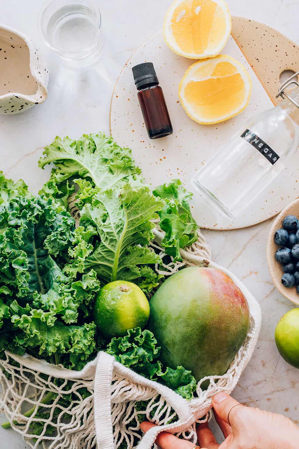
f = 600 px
### Work out how far the essential oil bottle seen at (152,101) is from the camera's viewpoint.
Approx. 59.9 centimeters

### Give an estimate of the distance between the mango seen at (199,320) and the green lime seen at (120,308).
Approx. 6.8 centimeters

### What depth would a depth sensor at the camera report for the light green kale leaf seen at (90,160)?
Approx. 57.1 centimeters

### If you measured straight from point (234,40) to the light green kale leaf seen at (90,160) with a ruler, what would you get?
Approx. 19.9 centimeters

### Which has more distance from the camera: point (124,352) or point (254,70)?
Point (254,70)

### Check: the mango seen at (199,320) nearer than 20 centimeters to camera? (yes/no)
No

